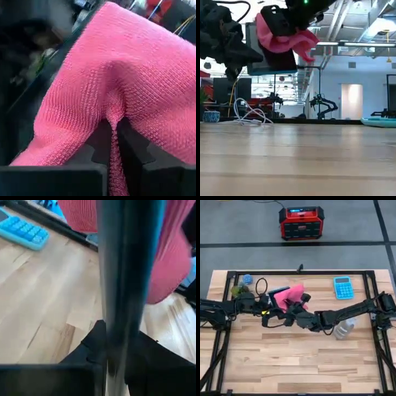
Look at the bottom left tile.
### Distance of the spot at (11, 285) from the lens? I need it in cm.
32.0

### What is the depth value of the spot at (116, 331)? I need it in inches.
3.1

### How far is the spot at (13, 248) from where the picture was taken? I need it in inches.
16.2

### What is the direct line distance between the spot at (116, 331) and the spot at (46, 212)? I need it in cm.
69.0

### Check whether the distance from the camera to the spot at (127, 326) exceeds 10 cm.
No

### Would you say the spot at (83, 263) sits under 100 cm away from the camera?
Yes

